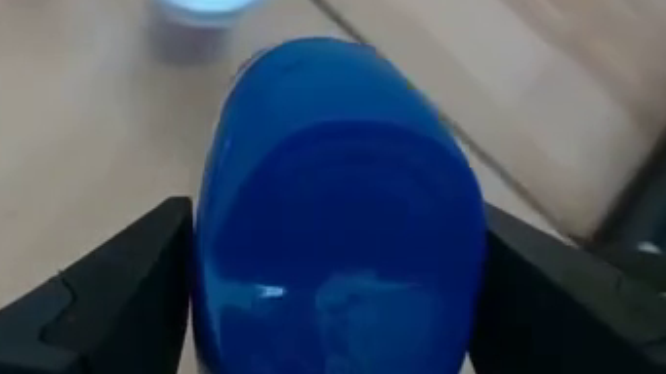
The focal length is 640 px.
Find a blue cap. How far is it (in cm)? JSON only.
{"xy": [339, 223], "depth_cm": 7.6}
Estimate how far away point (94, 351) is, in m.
0.062
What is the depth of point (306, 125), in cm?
7.7
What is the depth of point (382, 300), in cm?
7.5
